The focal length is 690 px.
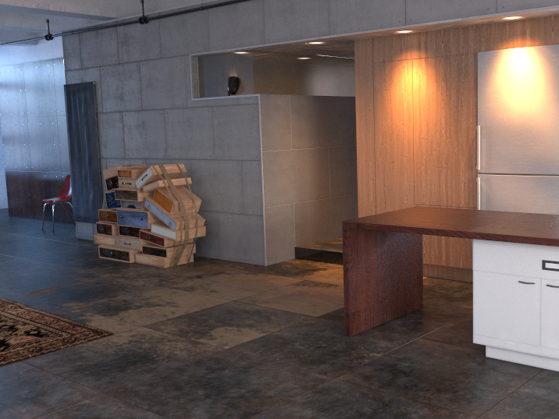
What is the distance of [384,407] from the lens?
4217 mm

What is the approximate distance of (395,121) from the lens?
7.76 meters

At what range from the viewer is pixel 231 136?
29.3 feet

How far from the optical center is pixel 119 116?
1055cm

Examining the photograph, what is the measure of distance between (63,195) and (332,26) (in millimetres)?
7381

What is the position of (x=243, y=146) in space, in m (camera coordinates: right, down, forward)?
(-0.45, -0.80, 8.80)

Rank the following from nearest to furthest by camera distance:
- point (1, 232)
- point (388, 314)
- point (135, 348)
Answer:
point (135, 348) → point (388, 314) → point (1, 232)

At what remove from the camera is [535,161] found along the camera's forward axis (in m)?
6.62

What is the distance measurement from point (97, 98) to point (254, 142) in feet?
11.3

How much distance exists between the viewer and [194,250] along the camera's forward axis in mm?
9223

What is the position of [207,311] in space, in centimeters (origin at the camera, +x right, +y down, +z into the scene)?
(-69, 98, 669)

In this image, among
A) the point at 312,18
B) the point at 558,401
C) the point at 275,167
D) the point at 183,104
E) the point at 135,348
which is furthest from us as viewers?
the point at 183,104

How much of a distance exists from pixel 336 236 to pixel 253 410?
18.5ft

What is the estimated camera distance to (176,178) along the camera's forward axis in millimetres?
9267

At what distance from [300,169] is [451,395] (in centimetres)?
517

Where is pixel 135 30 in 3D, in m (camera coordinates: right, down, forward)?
(-2.04, -2.55, 10.05)

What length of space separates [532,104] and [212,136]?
13.9ft

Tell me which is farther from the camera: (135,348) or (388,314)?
(388,314)

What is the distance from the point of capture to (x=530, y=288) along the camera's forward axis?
15.3 ft

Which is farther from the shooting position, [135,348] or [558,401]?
[135,348]

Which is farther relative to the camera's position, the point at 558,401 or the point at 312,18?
the point at 312,18

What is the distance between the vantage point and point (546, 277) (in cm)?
458

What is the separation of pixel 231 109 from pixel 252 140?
526 mm
